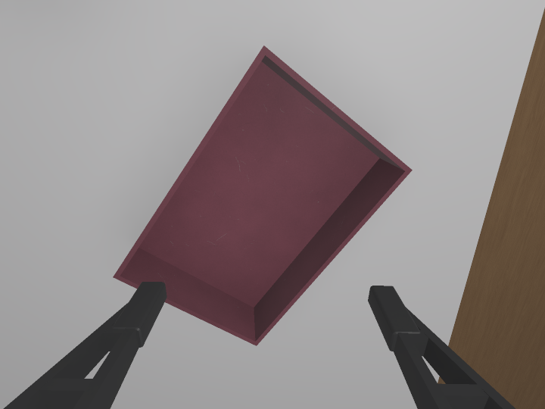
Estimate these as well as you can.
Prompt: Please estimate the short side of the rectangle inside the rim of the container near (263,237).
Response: 9.2 centimeters

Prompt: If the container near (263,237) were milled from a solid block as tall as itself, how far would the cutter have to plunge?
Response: 3.2 centimeters

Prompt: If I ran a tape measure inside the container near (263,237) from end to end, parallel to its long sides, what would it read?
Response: 13.8 centimeters

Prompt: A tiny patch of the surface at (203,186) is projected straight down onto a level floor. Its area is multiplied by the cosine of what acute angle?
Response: 0°

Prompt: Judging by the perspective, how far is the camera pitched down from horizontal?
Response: 68°

